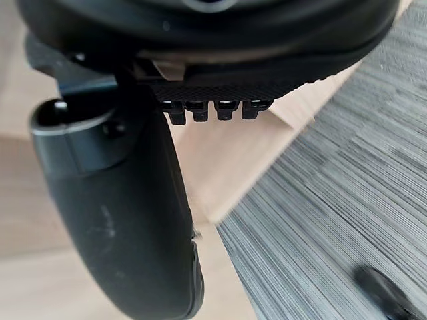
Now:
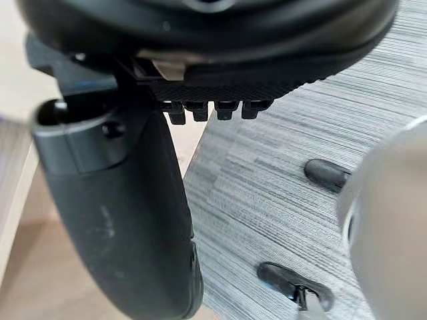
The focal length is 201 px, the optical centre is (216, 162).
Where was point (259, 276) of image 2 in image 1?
[355, 288]
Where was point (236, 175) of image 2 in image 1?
[358, 163]
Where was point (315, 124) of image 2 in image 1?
out of view
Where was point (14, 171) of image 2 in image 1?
hidden
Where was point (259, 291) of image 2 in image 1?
[347, 303]
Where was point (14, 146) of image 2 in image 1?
hidden
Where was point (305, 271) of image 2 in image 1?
[420, 304]
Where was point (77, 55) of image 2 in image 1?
on the gripper
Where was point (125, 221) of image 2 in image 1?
on the gripper
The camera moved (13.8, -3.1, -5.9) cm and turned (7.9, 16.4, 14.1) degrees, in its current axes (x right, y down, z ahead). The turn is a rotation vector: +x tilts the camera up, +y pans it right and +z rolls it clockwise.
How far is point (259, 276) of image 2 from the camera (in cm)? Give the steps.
In image 1: (355, 288)
Lens distortion: small
Without the rotation = (355, 288) rotated by (-7.9, -16.4, -14.1) degrees = (316, 276)
Disparity in x = 316 - 259 = 57 px
Pixels from centre = 316 - 216 = 100 px
Depth = (focal length · move right - pixels from centre · move ahead) / disparity = (201 · 13.8 - 100 · (-5.9)) / 57 = (2773.8 - (-590)) / 57 = 3363.8 / 57 = 59.0 cm
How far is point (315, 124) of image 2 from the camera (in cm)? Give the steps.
In image 1: out of view, so can't triangulate
Depth ≈ 58.1 cm
